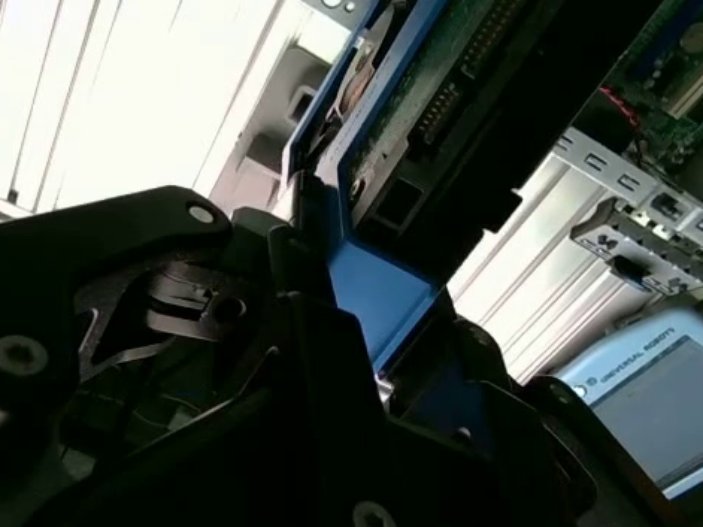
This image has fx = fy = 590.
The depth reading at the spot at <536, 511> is 8cm.
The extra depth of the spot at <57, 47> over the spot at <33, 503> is 38cm.
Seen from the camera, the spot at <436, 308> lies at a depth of 14cm.
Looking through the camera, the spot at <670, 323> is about 53cm away.
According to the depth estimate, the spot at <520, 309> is 57cm from the camera.
